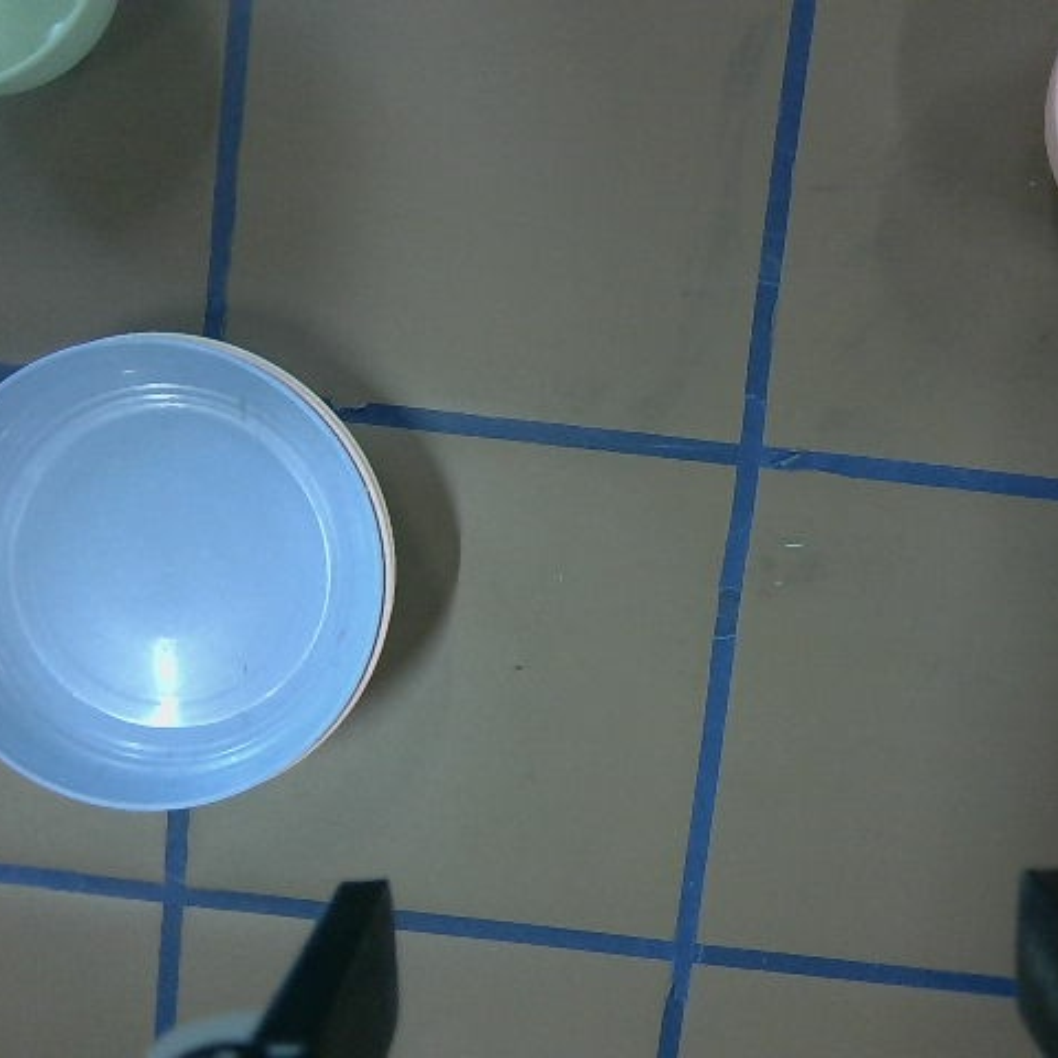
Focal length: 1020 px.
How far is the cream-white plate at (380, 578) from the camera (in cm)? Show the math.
Physical size ≈ 20.7 cm
Opposite edges: (44, 358), (258, 786)
Size in pixels = √((258 − 44)² + (786 − 358)²) = 479 px
Depth = focal length × physical size / size in pixels = 1020 × 20.7 / 479 = 44.1 cm
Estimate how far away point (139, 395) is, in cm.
45.4
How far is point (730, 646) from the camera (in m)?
0.475
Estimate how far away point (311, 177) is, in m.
0.456
